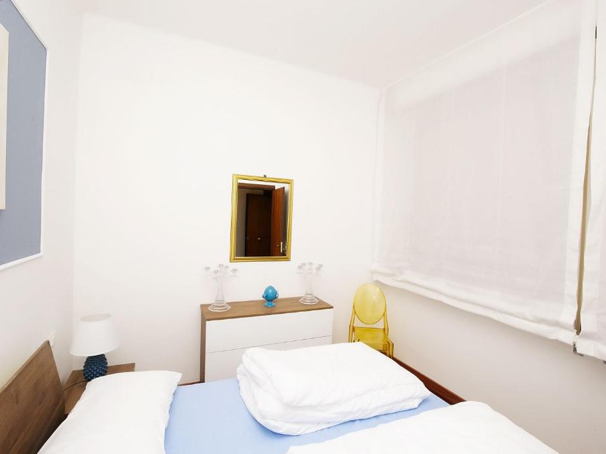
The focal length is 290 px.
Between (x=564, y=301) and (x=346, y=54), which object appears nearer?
(x=564, y=301)

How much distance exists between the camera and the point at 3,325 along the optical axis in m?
1.13

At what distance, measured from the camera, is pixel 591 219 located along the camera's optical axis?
154 cm

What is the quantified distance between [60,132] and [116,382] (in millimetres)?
1457

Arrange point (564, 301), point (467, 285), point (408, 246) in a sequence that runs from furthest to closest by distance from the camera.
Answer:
point (408, 246), point (467, 285), point (564, 301)

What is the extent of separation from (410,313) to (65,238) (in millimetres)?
2866

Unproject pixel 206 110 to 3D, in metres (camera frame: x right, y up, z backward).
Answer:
(-0.82, 0.99, -2.47)

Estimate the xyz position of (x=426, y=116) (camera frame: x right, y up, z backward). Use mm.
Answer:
(1110, 995, -2614)

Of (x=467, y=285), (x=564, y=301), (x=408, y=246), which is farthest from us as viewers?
(x=408, y=246)

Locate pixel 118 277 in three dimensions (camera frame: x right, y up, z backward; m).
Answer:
(-1.42, -0.39, -2.26)

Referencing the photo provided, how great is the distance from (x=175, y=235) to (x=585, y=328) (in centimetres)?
275

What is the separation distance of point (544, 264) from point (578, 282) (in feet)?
0.57

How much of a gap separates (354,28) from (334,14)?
0.23m

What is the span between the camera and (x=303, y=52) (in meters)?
2.54

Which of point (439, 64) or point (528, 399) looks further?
point (439, 64)

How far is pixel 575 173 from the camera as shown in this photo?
1623mm

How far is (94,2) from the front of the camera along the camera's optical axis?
6.65 feet

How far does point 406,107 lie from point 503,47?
913mm

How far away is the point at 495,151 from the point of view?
6.68 ft

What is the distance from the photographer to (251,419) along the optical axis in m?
1.36

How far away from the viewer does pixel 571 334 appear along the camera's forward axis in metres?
1.62

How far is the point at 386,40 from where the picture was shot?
232 centimetres

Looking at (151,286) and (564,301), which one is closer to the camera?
(564,301)
